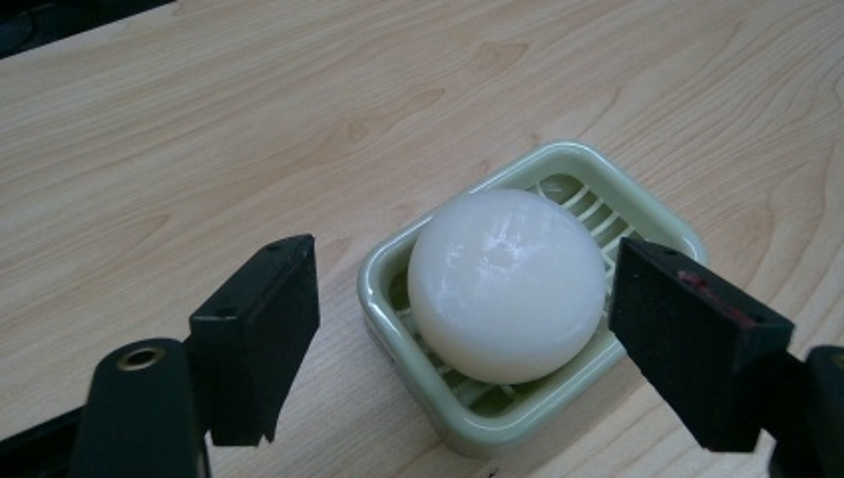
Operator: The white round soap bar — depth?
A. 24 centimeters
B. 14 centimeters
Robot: B.
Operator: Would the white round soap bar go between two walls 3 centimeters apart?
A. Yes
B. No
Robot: B.
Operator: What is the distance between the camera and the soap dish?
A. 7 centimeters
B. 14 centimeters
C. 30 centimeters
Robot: B.
